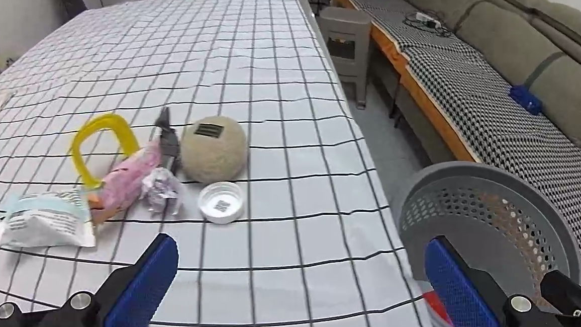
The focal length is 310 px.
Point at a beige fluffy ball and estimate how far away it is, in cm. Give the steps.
Location: (213, 144)
Endpoints: (181, 150), (247, 150)
Size in pixels = 247 − 181 = 66 px
Real size ≈ 6.3 cm
Distance from the camera = focal length × real size ÷ size in pixels = 310 × 6.3 ÷ 66 = 29.6 cm
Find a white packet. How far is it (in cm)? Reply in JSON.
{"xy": [43, 219], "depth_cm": 19.1}
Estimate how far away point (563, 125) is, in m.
0.975
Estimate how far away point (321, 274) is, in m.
0.220
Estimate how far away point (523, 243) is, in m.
0.344
